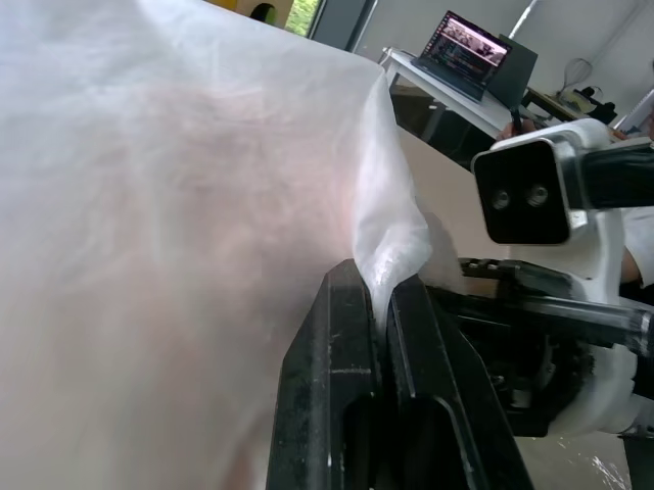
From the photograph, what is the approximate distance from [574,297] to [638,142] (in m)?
0.054

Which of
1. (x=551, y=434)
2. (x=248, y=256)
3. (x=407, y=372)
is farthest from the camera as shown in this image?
(x=551, y=434)

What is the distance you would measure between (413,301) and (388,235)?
0.048 feet

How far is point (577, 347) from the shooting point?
128 mm

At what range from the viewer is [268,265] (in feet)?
0.315

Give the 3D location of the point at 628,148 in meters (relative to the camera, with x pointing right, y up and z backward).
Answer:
(0.094, 0.030, -0.123)

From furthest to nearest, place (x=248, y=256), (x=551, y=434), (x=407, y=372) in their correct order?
(x=551, y=434), (x=248, y=256), (x=407, y=372)

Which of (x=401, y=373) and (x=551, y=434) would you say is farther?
(x=551, y=434)

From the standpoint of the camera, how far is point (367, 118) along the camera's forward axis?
4.28 inches

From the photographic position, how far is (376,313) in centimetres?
7.2

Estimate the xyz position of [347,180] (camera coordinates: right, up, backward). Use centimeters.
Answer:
(0.6, 1.7, -10.4)

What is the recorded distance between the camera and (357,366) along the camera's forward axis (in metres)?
0.060

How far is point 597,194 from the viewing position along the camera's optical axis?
0.130 metres

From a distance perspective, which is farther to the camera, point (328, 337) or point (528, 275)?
point (528, 275)

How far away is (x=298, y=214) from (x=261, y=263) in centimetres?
1.7

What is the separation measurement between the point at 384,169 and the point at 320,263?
0.028 m

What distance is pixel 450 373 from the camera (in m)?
0.060

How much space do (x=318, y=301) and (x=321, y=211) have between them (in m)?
0.033

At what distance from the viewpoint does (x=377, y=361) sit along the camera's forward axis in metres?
0.063

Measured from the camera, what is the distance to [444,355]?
6.2 centimetres

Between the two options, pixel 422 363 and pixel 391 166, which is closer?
pixel 422 363

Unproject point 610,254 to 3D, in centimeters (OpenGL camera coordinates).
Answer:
(9.9, -0.3, -13.8)

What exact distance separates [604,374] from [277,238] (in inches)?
4.52
